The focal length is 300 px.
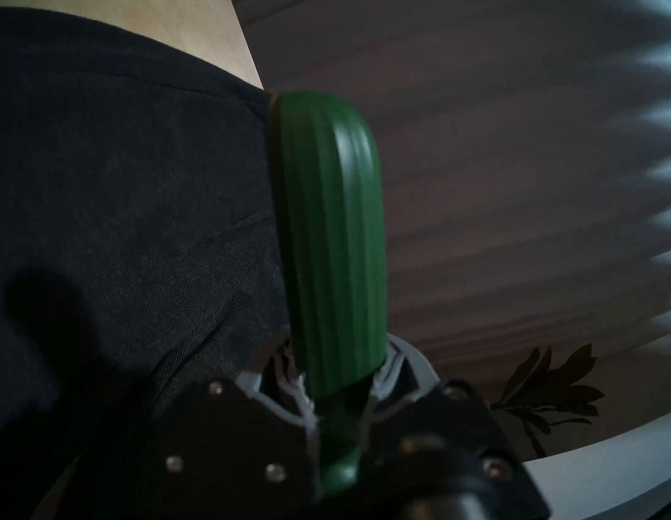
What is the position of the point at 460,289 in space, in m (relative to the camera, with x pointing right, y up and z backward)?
(0.529, -0.127, -1.241)

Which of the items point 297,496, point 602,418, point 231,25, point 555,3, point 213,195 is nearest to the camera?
point 297,496

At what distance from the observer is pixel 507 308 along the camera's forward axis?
4.092 feet

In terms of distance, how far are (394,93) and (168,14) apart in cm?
87.8

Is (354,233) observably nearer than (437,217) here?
Yes

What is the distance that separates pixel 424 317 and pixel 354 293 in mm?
1333

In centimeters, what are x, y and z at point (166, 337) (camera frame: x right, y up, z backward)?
(-9.9, -4.6, -17.1)

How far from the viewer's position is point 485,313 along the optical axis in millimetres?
1276

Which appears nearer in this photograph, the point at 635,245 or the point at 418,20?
the point at 418,20

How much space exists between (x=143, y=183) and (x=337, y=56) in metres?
0.973

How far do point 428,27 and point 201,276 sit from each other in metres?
1.052

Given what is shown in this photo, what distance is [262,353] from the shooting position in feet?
0.332

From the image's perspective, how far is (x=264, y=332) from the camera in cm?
29.6

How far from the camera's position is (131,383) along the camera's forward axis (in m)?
0.145

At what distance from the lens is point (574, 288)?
115.8cm

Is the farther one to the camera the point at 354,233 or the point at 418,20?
the point at 418,20

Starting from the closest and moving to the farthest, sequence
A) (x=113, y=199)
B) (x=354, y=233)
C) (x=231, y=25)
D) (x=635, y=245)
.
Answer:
(x=354, y=233) → (x=113, y=199) → (x=231, y=25) → (x=635, y=245)

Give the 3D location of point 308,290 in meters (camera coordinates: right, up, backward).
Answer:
(-0.007, -0.008, -0.081)

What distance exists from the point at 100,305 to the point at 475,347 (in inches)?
59.35

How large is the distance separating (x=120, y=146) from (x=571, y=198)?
4.390 feet

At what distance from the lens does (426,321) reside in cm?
134.2

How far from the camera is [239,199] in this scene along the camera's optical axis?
279 millimetres

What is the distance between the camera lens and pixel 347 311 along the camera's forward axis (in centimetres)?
8.4
